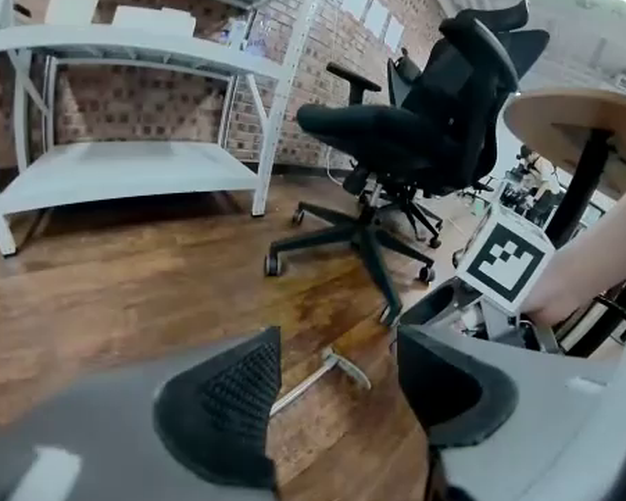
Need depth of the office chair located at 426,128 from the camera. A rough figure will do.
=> About 34 cm.
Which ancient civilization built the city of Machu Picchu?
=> The Inca civilization built Machu Picchu.
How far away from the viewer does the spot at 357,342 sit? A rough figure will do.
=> The spot at 357,342 sits about 51 cm away.
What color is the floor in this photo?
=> The floor is brown.
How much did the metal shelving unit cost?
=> Can't tell from the photo.
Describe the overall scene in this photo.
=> A gripper with dark fingers points toward a wood-look floor where a light-colored, T-shaped object lies. Beyond it are a black wheeled chair, a white shelving unit and a brick wall. On the right, a cube with a black-and-white marker sits near someone's arm and a round table.
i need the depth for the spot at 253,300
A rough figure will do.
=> Somewhere near 55 cm.
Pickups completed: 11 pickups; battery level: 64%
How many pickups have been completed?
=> 11 pickups have been completed.
